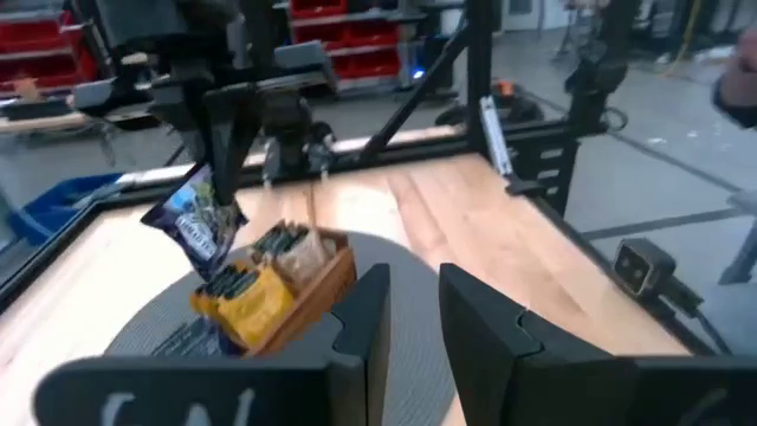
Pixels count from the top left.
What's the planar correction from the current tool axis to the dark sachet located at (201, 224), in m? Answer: Left: 0.127 m, then down: 0.034 m.
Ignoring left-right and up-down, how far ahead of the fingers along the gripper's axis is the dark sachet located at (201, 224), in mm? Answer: 133 mm.
